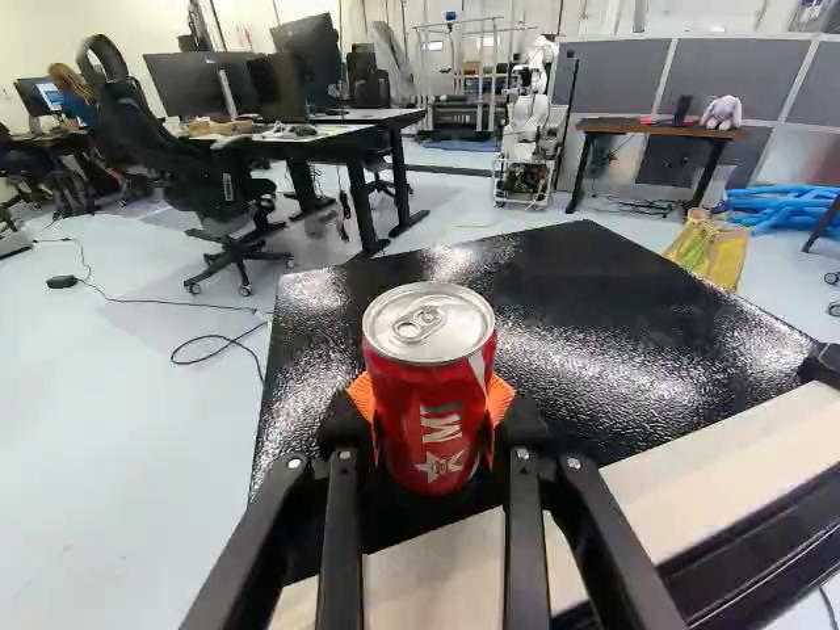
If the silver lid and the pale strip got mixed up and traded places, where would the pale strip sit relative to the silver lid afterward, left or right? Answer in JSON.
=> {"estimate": "left"}
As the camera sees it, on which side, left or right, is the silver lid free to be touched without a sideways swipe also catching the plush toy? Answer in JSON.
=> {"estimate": "left"}
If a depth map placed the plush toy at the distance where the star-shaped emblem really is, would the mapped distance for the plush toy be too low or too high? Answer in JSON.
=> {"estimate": "too low"}
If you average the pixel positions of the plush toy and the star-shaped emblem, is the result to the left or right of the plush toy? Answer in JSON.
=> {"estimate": "left"}
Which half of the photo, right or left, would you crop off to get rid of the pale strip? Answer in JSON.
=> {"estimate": "right"}
